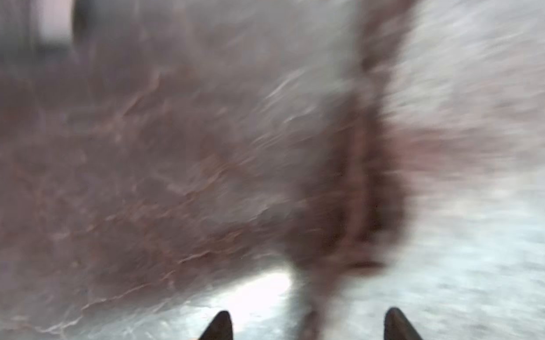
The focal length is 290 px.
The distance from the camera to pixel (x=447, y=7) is 107 millimeters.
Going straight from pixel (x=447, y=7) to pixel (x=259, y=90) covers 81 millimeters.
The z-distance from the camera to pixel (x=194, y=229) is 119 millimeters.
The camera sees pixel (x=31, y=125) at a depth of 105 millimeters.
